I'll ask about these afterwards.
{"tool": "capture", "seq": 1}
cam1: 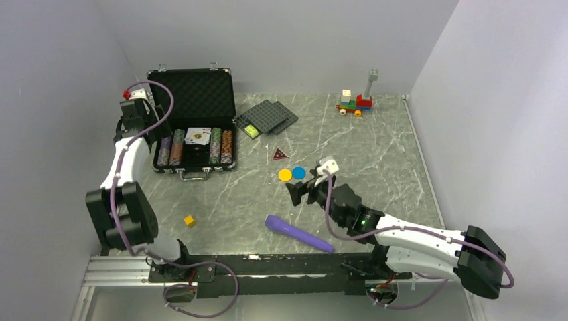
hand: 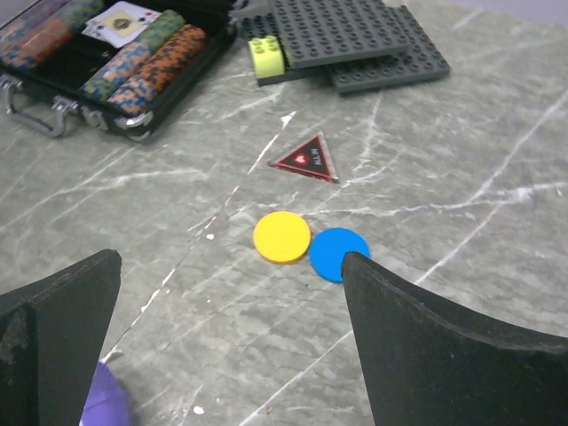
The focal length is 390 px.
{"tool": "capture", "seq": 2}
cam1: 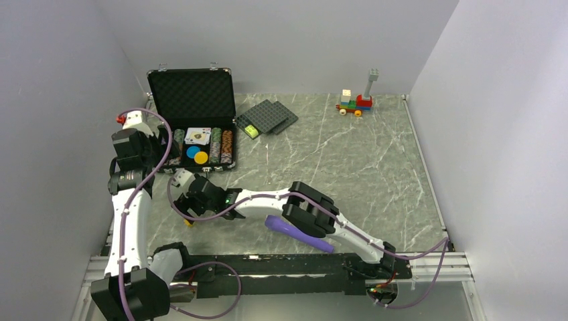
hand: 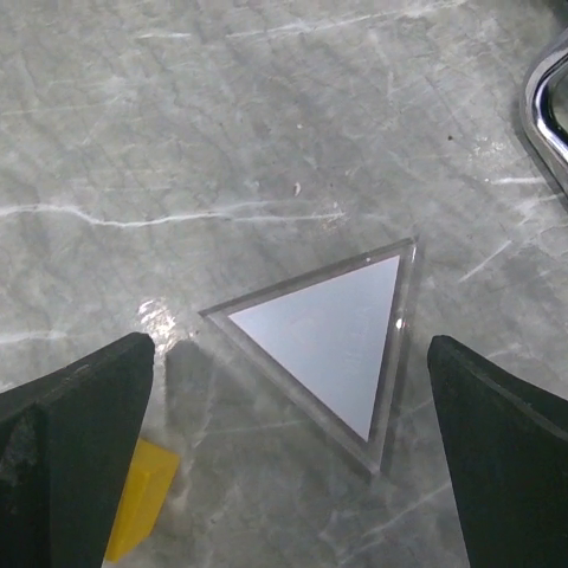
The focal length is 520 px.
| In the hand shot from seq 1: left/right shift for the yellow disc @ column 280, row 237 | right by 3.8 centimeters |
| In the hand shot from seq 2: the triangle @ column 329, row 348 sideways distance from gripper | right by 1.3 centimeters |
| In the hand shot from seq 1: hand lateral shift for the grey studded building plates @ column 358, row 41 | right by 12.4 centimeters |
